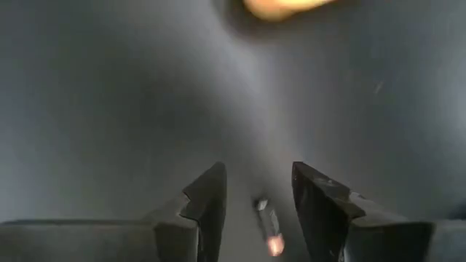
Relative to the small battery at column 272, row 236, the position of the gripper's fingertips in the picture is higher.
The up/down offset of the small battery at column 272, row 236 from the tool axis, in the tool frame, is 11.8 cm down.
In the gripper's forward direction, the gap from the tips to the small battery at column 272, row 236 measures 8.2 cm.
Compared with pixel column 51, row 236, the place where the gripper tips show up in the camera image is higher.
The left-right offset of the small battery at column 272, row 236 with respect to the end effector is 2.7 cm to the right.
